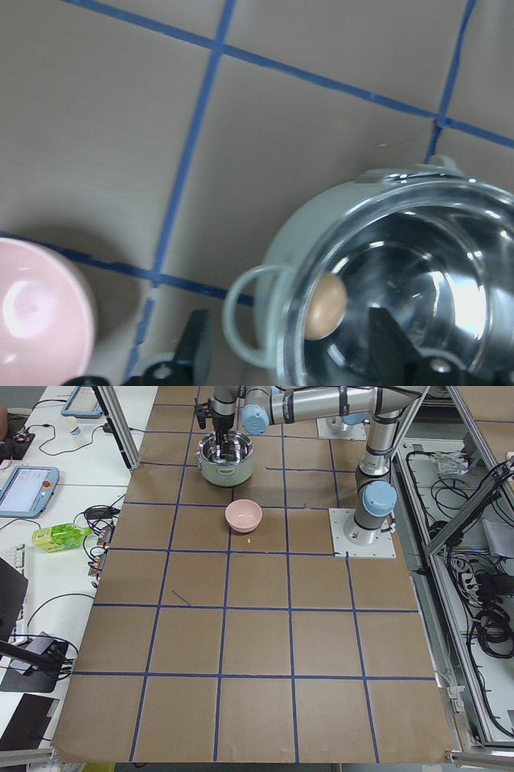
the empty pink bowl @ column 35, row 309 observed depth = 35.9 centimeters
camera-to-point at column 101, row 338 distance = 38.7 centimeters
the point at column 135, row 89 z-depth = 39.5 centimeters
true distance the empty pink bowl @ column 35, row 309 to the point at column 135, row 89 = 24.2 centimeters
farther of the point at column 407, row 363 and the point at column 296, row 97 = the point at column 296, row 97
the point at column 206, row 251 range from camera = 40.1 centimeters
